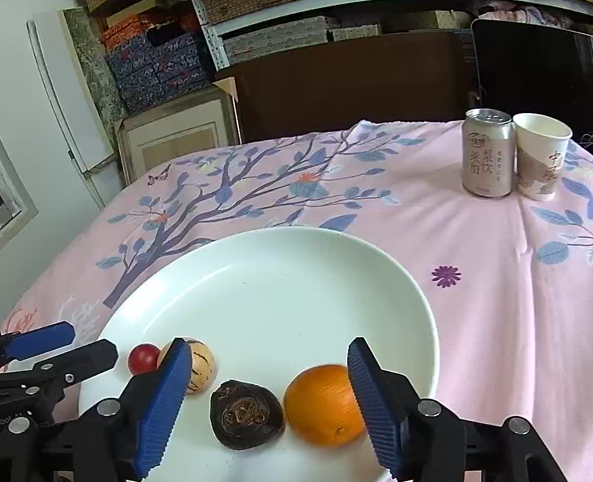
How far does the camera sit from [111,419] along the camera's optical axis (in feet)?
0.205

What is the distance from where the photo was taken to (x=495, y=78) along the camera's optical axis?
77.5 cm

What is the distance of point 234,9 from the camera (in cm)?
95.4

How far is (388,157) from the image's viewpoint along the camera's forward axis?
448mm

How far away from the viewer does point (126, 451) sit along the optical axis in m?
0.057

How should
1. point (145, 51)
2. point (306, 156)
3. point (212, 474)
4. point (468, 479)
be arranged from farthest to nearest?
point (145, 51) → point (306, 156) → point (212, 474) → point (468, 479)

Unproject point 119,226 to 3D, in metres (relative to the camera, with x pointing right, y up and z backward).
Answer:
(-0.293, 0.028, -0.484)

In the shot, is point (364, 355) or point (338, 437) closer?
point (364, 355)

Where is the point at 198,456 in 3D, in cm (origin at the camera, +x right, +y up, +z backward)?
(-6.0, -13.7, -16.7)

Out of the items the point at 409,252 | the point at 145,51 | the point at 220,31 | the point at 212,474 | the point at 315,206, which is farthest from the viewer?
the point at 145,51

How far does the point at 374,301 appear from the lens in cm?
23.1

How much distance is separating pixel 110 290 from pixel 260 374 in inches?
9.71

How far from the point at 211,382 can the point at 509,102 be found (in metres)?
1.083

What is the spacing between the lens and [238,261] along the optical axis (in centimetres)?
30.1

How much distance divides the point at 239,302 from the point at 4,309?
123.7 centimetres

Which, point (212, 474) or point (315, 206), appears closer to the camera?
point (212, 474)

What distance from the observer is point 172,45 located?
3.820ft

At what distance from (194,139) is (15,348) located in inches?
47.42

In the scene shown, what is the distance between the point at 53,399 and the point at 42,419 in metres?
0.018

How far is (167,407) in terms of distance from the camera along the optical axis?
0.083 metres

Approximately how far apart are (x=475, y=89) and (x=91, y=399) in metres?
1.206

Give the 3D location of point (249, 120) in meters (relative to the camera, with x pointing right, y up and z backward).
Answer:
(-0.173, 0.465, -1.189)
